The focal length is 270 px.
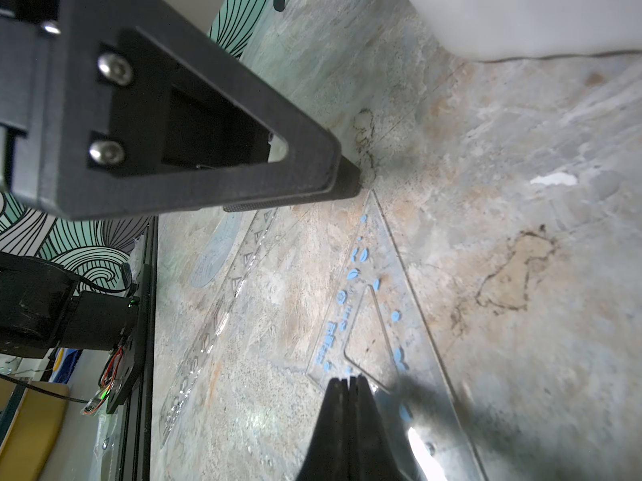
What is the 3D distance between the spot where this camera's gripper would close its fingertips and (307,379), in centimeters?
3.2

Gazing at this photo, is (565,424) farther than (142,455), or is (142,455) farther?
(142,455)

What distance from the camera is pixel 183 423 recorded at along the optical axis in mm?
201

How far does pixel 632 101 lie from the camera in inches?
2.49

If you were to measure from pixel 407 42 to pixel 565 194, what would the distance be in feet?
0.385

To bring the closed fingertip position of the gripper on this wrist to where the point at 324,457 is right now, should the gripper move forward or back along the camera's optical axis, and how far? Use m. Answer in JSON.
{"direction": "back", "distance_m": 0.033}

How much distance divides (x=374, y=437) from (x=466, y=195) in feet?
0.251

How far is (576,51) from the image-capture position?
0.074m

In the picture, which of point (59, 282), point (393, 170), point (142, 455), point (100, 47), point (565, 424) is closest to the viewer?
point (565, 424)

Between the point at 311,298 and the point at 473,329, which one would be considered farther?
the point at 311,298

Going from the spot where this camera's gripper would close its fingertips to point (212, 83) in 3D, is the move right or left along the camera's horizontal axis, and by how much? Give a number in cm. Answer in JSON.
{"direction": "left", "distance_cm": 4.0}

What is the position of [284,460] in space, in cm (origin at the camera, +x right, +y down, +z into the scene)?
(-1.5, 8.9, 11.9)

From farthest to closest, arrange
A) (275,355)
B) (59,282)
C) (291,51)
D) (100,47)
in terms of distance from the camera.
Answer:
(59,282) > (291,51) > (275,355) > (100,47)

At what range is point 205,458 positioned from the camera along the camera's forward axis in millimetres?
166

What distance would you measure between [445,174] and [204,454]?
0.646ft

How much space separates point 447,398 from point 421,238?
50mm

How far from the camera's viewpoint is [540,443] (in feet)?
0.196

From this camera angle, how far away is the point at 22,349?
0.318m

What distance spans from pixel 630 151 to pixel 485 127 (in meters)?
0.041

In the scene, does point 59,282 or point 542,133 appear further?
point 59,282

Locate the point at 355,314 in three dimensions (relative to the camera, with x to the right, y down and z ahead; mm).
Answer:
(15, 29, 112)

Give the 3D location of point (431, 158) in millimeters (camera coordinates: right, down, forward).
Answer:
(46, -32, 108)

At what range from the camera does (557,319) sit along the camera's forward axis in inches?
2.53

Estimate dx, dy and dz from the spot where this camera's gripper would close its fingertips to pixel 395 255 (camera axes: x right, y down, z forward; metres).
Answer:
(0.022, -0.044, 0.011)

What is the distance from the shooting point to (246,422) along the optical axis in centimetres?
14.7

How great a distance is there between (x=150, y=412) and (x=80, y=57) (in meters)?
0.281

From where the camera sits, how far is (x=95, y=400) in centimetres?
33.4
